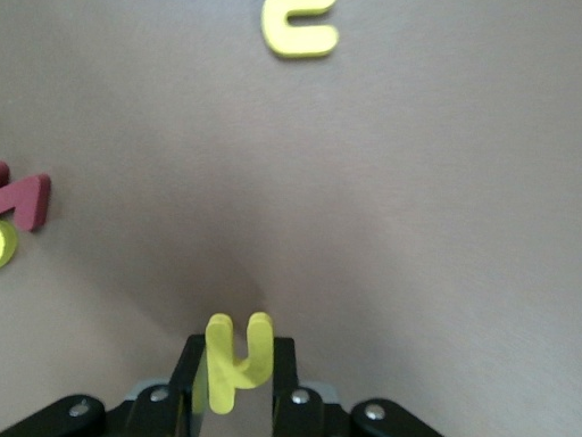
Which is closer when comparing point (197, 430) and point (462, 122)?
point (197, 430)

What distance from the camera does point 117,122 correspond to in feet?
0.520

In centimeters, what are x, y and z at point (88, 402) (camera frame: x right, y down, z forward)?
(-5.3, 4.8, 11.3)

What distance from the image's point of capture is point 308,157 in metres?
0.163

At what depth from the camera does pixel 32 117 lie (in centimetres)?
15.7

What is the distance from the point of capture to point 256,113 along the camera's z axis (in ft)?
0.523

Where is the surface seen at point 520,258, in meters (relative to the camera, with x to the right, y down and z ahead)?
(0.088, 0.015, 0.172)

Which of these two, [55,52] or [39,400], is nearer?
[55,52]

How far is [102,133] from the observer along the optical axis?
15.9 cm

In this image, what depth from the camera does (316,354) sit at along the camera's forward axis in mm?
177

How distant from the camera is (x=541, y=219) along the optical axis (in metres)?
0.170

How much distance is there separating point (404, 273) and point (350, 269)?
0.82 inches

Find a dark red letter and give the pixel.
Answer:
(10,196)

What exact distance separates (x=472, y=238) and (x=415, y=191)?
0.094ft

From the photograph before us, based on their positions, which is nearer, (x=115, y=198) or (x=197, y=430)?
(x=197, y=430)

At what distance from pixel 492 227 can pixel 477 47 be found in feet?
0.217

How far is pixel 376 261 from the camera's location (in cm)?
17.1

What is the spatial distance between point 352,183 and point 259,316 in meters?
0.060
